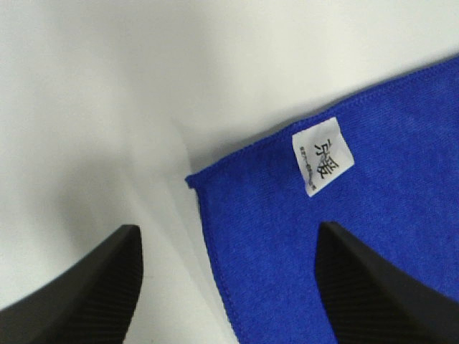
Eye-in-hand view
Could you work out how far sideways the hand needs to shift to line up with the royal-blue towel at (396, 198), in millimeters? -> 91mm to the right
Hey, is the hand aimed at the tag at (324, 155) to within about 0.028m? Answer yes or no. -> no
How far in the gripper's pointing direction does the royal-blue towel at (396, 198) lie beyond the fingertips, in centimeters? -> 6.7cm
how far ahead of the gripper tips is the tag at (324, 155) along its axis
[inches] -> 2.4in
